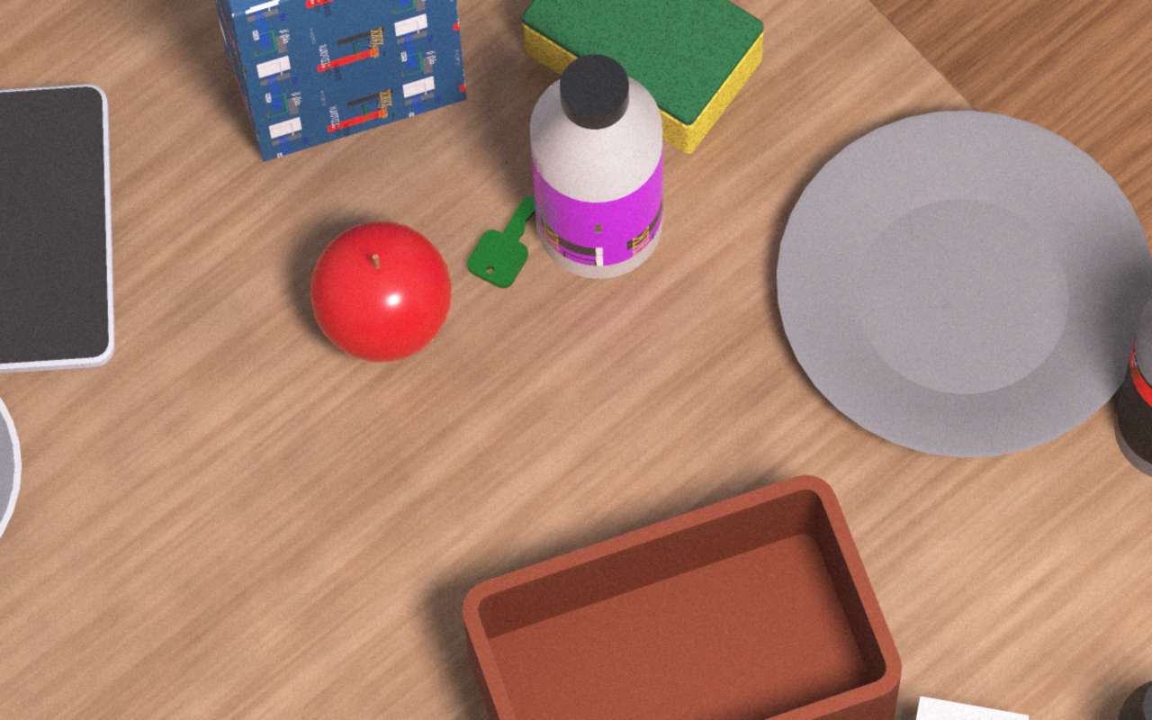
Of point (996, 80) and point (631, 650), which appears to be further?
point (996, 80)

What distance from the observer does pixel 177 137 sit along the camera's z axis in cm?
205.8

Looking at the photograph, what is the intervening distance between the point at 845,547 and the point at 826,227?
179mm

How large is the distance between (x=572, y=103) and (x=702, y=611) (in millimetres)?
238

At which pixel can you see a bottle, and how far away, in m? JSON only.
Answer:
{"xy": [598, 169], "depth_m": 1.927}

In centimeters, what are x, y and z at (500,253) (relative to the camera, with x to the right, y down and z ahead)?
(-3.5, -4.9, 202.8)

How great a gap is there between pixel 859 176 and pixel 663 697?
262 millimetres

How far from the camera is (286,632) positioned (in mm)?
1966

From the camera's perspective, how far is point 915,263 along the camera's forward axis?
6.634 feet

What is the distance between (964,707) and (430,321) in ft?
0.97

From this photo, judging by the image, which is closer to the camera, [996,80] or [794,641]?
[794,641]

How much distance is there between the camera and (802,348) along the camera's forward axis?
1.99 metres

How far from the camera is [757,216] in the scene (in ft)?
6.68

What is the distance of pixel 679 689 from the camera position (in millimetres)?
1949

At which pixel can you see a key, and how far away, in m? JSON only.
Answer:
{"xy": [503, 249], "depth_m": 2.029}

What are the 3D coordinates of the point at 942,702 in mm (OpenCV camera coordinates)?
(158, 147, 1898)

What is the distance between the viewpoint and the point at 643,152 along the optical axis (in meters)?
1.93

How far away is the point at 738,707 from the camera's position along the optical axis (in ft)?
6.38
